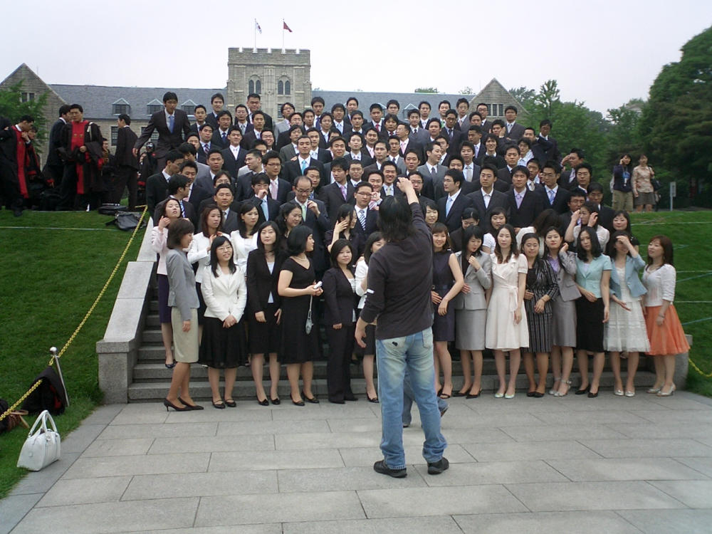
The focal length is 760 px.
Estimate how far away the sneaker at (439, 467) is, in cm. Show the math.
Edge pixels: (427, 471), (449, 462)
True size across the view ≈ 15.6 cm
Apparent size = sqrt((449 - 427)^2 + (471 - 462)^2) = 24 px
Depth = focal length * true size / apparent size = 760 * 15.6 / 24 = 494.0 cm
